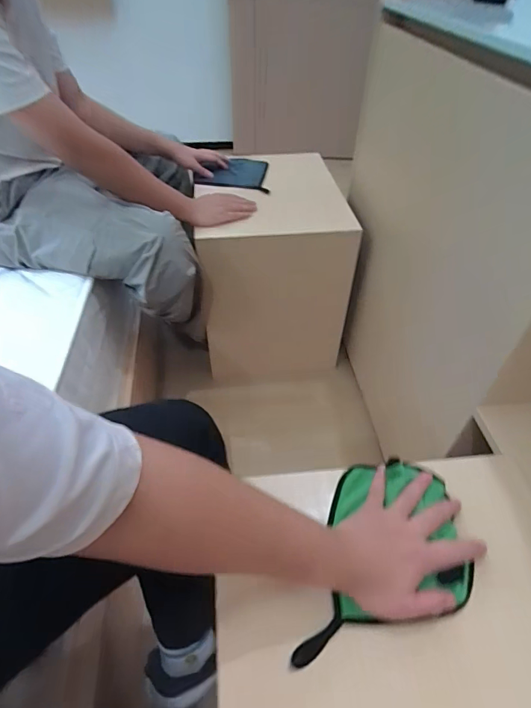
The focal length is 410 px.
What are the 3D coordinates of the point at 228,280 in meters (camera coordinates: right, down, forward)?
(-0.095, -0.191, 1.047)

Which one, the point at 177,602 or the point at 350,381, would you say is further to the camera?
the point at 350,381

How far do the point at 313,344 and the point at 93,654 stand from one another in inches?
34.48

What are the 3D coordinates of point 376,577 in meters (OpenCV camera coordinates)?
(0.112, 0.225, 0.406)

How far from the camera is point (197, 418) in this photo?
21.85 inches

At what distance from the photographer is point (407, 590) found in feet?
1.328

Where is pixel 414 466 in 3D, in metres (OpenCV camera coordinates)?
(0.195, 0.147, 0.529)

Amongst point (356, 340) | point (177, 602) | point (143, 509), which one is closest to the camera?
point (143, 509)

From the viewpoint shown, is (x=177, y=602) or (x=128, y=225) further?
(x=128, y=225)

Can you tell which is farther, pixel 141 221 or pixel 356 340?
pixel 356 340

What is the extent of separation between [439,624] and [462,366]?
89.3 centimetres

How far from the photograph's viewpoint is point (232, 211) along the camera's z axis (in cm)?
97.2

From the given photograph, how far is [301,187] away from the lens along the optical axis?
1.100m

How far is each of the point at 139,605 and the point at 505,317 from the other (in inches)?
43.63

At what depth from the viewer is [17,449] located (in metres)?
0.235

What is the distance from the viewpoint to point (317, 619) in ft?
1.323

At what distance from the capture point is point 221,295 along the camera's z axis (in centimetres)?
108.6

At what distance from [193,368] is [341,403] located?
47.7cm

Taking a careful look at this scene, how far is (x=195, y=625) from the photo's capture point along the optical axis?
25.52 inches

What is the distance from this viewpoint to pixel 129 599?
796 millimetres

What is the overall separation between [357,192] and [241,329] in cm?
52.5

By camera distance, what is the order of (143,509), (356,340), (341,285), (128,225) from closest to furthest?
(143,509), (128,225), (341,285), (356,340)

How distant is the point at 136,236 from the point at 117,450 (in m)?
0.596
